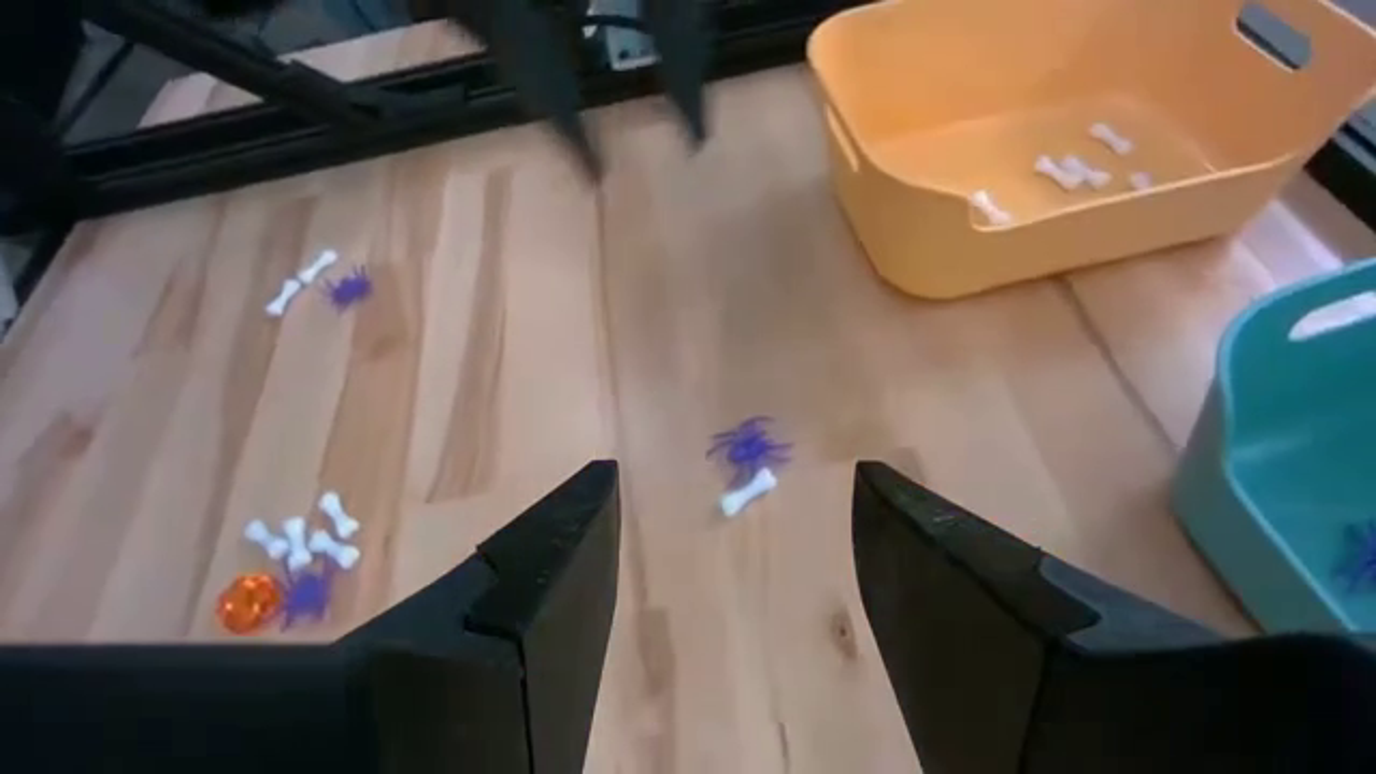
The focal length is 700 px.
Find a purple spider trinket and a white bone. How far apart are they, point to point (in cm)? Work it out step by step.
Purple spider trinket: at (1359, 536), depth ≈ 23.1 cm
White bone: at (738, 497), depth ≈ 27.9 cm
Difference in the image plane ≈ 20.4 cm
Depth difference = 27.9 - 23.1 = 4.8 cm
Total distance = sqrt(difference in the image plane^2 + depth difference^2) = sqrt(20.4^2 + 4.8^2) = 21.0 cm
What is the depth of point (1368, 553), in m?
0.228
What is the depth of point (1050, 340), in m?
0.302
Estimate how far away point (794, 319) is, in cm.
33.2
